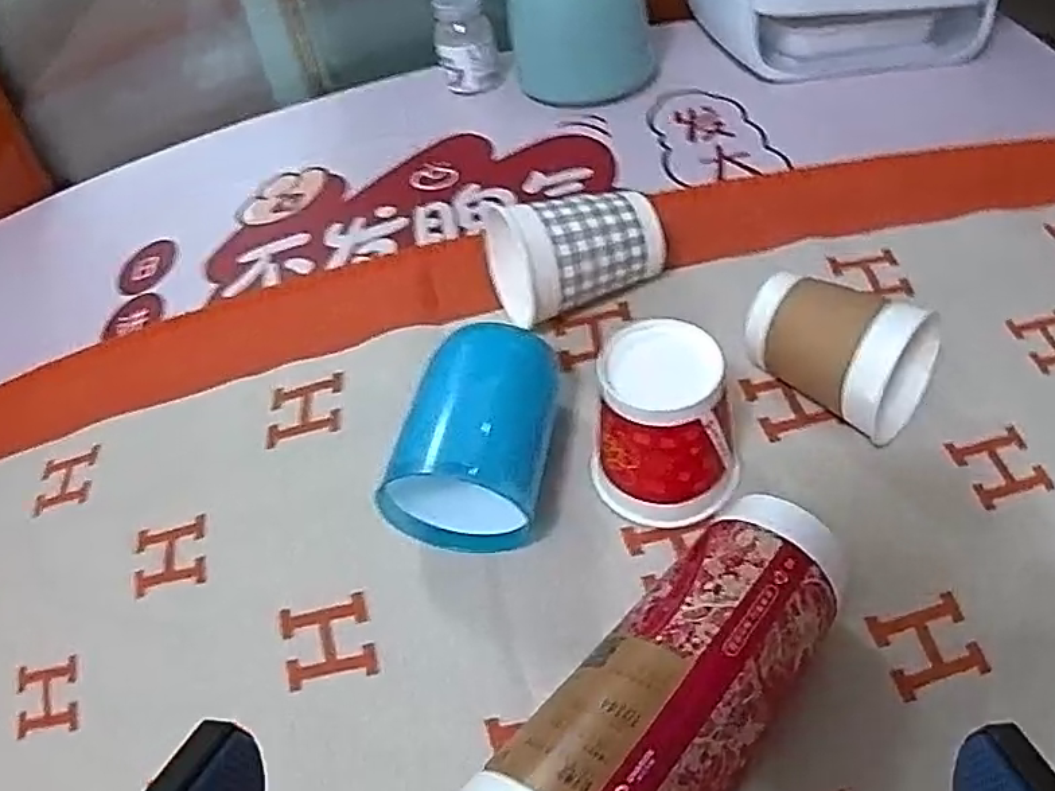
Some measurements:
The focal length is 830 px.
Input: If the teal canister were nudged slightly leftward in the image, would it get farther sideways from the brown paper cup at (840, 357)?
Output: Yes.
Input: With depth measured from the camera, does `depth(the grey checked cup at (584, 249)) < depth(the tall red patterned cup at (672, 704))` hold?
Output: No.
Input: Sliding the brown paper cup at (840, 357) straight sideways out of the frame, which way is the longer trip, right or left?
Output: Left.
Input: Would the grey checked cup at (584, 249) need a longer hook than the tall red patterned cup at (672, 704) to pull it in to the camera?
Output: Yes.
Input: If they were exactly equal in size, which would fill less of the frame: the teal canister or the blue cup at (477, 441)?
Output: The teal canister.
